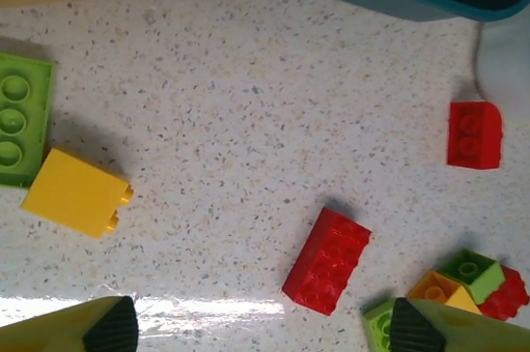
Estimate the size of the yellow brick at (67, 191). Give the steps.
Actual span ~ 4.0 cm
Endpoints: (36, 177), (117, 215)
Span in the image = sqrt((117 - 36)**2 + (215 - 177)**2) = 89 px
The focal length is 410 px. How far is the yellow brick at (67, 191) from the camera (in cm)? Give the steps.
Depth = focal length * actual span / span in the image = 410 * 4.0 / 89 = 18.4 cm
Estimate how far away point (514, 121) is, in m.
0.330
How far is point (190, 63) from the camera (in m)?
0.231
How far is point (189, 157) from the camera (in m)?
0.238
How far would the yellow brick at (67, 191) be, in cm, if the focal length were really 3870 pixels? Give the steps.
Depth = focal length * actual span / span in the image = 3870 * 4.0 / 89 = 173.9 cm
